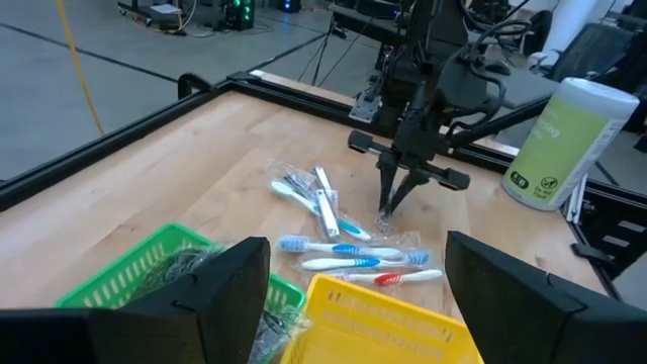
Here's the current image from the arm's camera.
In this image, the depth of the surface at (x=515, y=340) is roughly 7.2 cm.
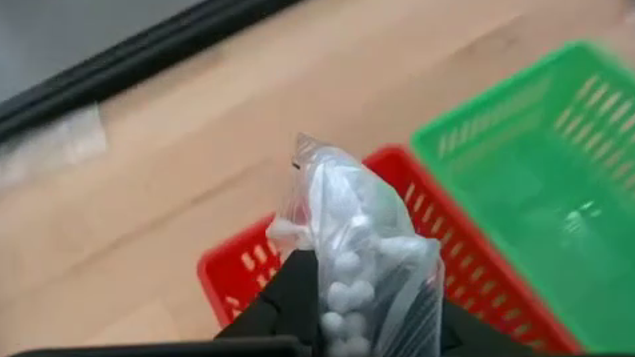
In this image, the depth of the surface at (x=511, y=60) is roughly 29.8 cm.
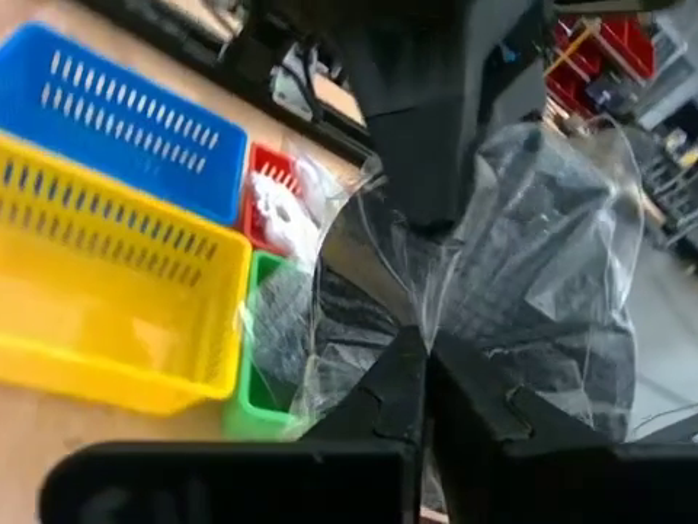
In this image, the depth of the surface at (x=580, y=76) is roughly 362.7 cm.
